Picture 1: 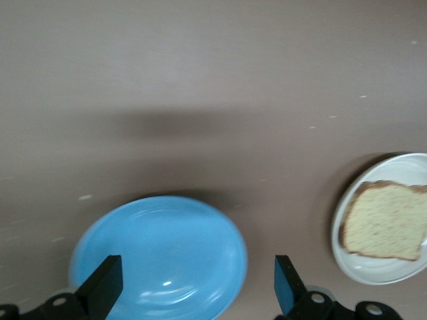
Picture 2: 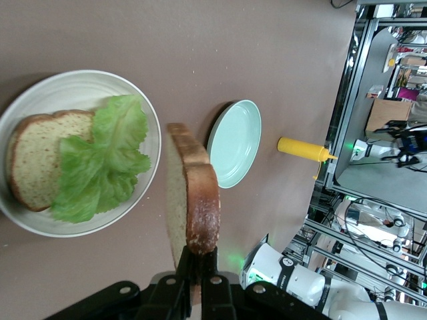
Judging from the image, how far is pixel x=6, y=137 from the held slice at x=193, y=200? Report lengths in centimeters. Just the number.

21.9

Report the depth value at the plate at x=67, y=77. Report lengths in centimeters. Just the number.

26.8

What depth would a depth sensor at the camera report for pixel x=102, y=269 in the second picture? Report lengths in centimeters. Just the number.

40.1

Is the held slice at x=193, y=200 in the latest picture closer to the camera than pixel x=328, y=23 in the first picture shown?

yes

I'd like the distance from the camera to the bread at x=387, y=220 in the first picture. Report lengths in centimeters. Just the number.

36.7

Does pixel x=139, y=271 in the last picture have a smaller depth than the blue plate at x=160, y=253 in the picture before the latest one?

no

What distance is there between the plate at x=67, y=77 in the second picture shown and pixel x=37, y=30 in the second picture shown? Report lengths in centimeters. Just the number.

4.7

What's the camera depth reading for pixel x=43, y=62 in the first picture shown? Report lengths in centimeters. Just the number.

25.0

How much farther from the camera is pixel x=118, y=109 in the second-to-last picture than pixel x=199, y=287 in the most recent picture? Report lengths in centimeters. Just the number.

12.7

